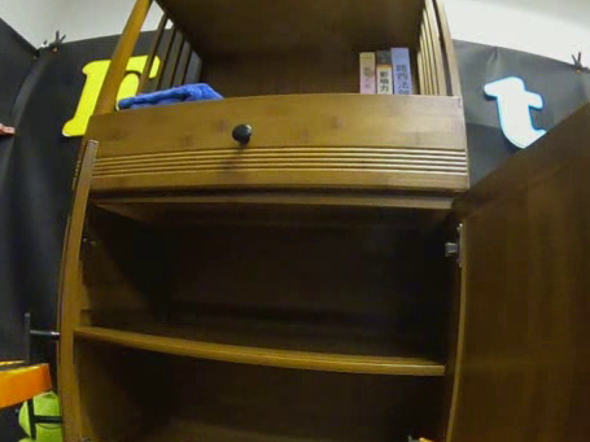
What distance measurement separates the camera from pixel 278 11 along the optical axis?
0.856 meters

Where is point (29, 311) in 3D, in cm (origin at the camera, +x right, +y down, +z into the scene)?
(-74.9, 26.8, 97.1)

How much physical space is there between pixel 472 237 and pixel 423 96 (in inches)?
9.23

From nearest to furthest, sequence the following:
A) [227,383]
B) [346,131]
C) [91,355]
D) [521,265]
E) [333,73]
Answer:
[521,265]
[346,131]
[91,355]
[227,383]
[333,73]

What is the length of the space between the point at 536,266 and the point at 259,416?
30.00 inches

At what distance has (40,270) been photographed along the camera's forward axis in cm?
99.3

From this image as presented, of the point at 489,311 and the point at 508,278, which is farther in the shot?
the point at 489,311

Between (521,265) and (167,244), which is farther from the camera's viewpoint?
(167,244)

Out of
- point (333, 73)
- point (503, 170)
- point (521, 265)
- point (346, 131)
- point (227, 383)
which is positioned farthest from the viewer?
point (333, 73)

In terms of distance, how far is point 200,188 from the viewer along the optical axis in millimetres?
542

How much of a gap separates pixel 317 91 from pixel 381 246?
1.489 ft

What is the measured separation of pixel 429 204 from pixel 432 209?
1.1 cm

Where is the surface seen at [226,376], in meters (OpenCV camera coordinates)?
(-0.157, 0.394, 0.864)

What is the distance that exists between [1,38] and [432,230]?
145.9 cm

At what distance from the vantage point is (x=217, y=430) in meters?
0.814

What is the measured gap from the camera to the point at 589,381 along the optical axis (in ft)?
0.578

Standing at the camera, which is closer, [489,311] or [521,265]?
[521,265]

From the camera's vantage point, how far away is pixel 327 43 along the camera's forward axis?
3.151 ft

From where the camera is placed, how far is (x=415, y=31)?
2.847ft

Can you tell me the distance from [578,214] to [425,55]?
2.304 feet

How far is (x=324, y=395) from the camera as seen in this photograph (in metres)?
0.826

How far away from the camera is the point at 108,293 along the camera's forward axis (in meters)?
0.680

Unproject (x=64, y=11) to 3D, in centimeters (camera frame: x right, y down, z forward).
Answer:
(-129.9, -139.5, 182.5)
